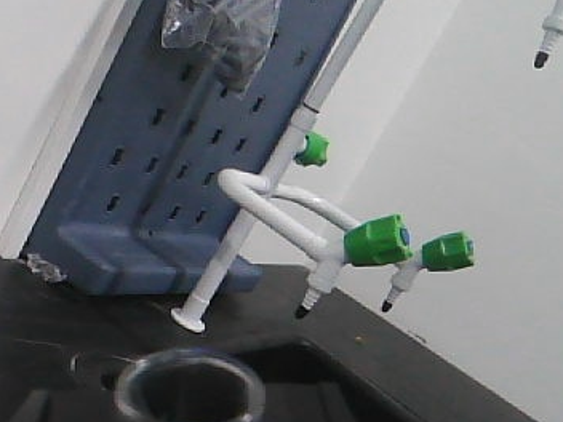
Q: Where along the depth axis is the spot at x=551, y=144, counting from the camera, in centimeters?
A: Around 134.0 centimeters
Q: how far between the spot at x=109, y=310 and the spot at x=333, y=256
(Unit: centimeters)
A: Around 27.5 centimeters
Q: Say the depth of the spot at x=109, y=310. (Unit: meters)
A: Around 0.845 meters
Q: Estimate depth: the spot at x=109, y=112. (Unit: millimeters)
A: Around 792 millimeters
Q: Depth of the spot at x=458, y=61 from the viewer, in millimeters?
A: Around 1419 millimeters
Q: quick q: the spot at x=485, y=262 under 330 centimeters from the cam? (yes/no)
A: Yes
